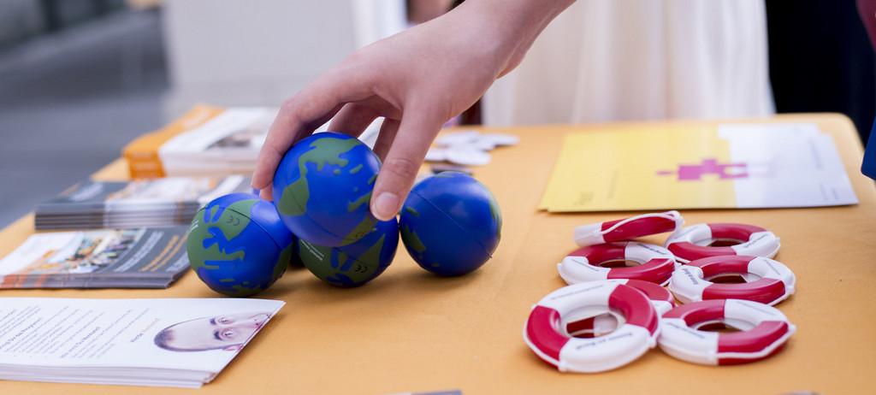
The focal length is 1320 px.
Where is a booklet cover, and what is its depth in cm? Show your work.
Pixel: (697, 168)
Edge pixels: (553, 173), (842, 166)
Span in the image = sqrt((842 - 553)**2 + (173 - 166)**2) = 289 px
Actual span ~ 22.7 cm
Distance from the camera = focal length * actual span / span in the image = 1320 * 22.7 / 289 = 103.7 cm
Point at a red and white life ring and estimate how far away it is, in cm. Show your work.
Pixel: (596, 348)
Edge pixels: (523, 333), (658, 321)
Span in the image = sqrt((658 - 523)**2 + (333 - 321)**2) = 136 px
Actual span ~ 7.3 cm
Distance from the camera = focal length * actual span / span in the image = 1320 * 7.3 / 136 = 70.9 cm
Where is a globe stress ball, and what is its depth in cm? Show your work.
Pixel: (327, 189)
Edge pixels: (322, 245), (331, 132)
Span in the image = sqrt((331 - 322)**2 + (245 - 132)**2) = 113 px
Actual span ~ 6.6 cm
Distance from the camera = focal length * actual span / span in the image = 1320 * 6.6 / 113 = 77.1 cm
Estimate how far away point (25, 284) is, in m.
0.878
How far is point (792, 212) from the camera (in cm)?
93.0
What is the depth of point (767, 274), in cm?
78.2
